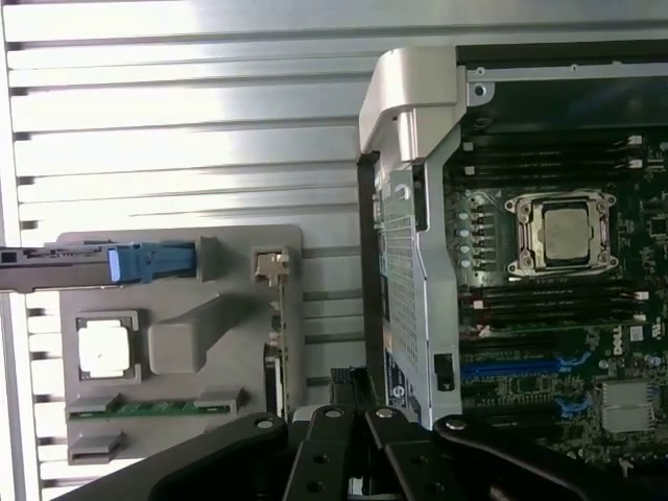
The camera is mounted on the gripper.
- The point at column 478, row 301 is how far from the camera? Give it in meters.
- Approximately 0.345m
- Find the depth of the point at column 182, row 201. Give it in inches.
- Approximately 14.7in
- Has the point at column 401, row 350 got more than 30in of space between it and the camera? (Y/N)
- N
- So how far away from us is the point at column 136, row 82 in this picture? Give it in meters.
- Approximately 0.369m
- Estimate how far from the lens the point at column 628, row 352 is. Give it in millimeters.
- Approximately 369mm
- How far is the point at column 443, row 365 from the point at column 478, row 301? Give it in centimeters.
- Approximately 14.9cm
